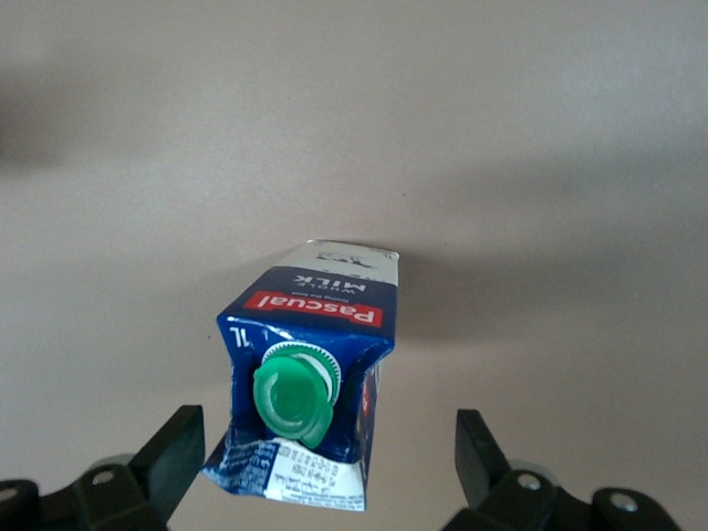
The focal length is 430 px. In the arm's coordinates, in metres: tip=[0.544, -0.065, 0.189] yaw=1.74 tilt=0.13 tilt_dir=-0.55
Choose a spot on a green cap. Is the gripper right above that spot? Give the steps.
Green cap: at (299, 376)
Going straight down, the gripper lands at: (330, 432)
Offset right in the image ≈ -0.008 m
Offset up in the image ≈ 0.028 m
Image right, in the arm's axes = (cos(yaw), sin(yaw)) = (cos(1.74), sin(1.74)) = (-0.168, 0.986)
Image up, in the arm's axes = (-sin(yaw), cos(yaw)) = (-0.986, -0.168)
Move = offset right * image right + offset up * image up = -0.008 * (-0.168, 0.986) + 0.028 * (-0.986, -0.168) = (-0.026, -0.013) m
New position = tip + move = (0.544, -0.065) + (-0.026, -0.013) = (0.518, -0.078) m
Distance to move = sqrt((-0.026)^2 + (-0.013)^2) = 0.029 m
Lined up (within 0.02 m)? 0.029 >= 0.02, so no
